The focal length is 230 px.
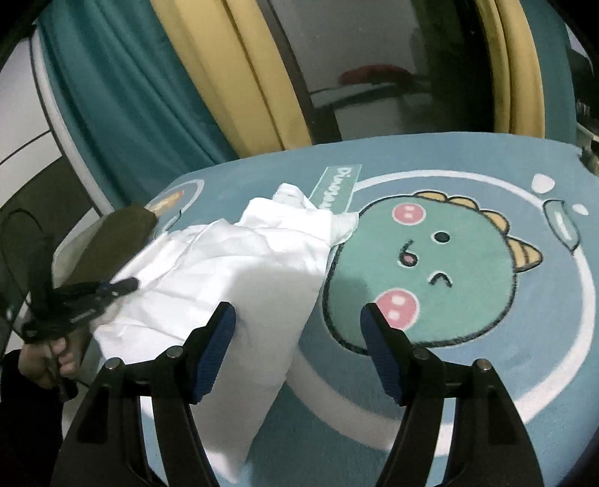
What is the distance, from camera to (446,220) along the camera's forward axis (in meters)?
0.17

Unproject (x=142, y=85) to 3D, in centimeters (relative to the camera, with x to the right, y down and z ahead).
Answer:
(-42.9, -45.0, 41.0)

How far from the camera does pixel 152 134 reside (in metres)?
0.58

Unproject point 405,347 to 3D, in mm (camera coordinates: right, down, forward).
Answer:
(41, 38, 75)

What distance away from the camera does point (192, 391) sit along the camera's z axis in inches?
2.40

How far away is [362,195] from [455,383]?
207 mm

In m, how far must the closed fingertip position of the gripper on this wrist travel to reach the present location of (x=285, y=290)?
0.03

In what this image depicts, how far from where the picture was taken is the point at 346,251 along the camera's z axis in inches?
7.52

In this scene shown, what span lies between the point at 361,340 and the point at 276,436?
81 millimetres

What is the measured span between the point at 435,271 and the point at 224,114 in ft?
1.99

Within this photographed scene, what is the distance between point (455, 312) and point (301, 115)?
526mm

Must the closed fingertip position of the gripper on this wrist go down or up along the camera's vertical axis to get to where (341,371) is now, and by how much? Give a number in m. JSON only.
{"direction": "down", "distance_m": 0.037}

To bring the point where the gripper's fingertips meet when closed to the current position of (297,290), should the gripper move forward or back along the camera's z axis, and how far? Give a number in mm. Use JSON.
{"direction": "forward", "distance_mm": 30}

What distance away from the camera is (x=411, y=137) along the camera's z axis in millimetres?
309

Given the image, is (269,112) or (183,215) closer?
(183,215)

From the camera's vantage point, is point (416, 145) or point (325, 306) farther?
point (416, 145)

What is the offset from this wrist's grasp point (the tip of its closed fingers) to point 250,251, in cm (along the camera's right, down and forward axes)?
(-3.6, -3.4, 4.4)

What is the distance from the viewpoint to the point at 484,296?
11.5cm

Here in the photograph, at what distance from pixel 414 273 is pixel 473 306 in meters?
0.05

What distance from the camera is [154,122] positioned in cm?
55.6

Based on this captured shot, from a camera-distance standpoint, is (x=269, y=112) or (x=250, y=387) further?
(x=269, y=112)

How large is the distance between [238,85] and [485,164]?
1.763ft

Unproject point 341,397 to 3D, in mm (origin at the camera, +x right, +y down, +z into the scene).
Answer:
(26, 85, 111)

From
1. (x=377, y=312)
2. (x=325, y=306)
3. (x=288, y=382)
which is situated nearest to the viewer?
(x=377, y=312)

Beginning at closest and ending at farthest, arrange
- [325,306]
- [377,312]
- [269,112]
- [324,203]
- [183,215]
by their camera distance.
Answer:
[377,312], [325,306], [324,203], [183,215], [269,112]

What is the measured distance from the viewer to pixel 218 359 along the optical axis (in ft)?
0.29

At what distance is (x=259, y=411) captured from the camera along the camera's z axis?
116 mm
